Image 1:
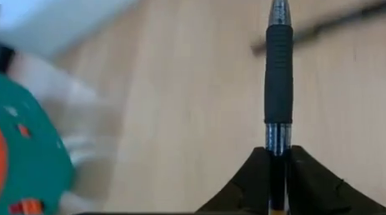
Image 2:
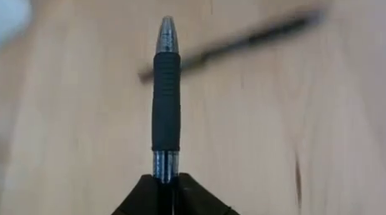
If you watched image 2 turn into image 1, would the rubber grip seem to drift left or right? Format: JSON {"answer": "right"}
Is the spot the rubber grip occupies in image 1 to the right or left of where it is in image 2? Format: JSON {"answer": "right"}
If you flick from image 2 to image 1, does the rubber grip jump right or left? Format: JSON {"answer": "right"}
